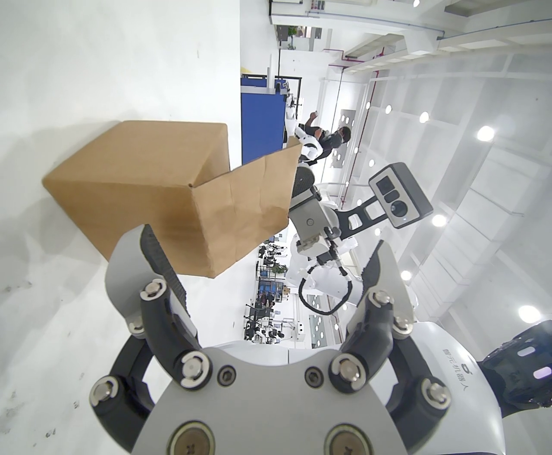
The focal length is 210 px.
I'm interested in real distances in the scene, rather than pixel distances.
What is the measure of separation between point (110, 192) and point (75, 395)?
134 mm

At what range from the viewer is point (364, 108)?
20.791 ft

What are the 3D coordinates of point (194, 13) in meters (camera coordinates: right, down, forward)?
(-0.094, -0.278, 0.241)

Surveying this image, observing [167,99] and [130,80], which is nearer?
[130,80]

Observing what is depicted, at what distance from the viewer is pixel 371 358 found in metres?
0.062

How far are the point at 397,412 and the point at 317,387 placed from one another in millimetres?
30

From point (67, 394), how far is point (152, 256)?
0.388 feet

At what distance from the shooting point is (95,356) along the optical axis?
0.452 feet

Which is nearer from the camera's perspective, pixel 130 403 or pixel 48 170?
pixel 130 403

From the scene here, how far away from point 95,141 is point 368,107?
26.361ft

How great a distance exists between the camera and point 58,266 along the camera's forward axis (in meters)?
0.109

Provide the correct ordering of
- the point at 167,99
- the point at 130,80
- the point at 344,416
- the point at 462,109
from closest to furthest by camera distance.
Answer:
1. the point at 344,416
2. the point at 130,80
3. the point at 167,99
4. the point at 462,109

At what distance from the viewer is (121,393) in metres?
0.061

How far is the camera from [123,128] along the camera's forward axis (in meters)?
0.138

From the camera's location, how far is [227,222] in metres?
0.128

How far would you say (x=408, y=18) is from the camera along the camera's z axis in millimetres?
3947

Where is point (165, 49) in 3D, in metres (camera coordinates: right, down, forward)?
(-0.103, -0.182, 0.192)

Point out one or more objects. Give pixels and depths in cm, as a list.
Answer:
- carton [142,186]: 9.6 cm
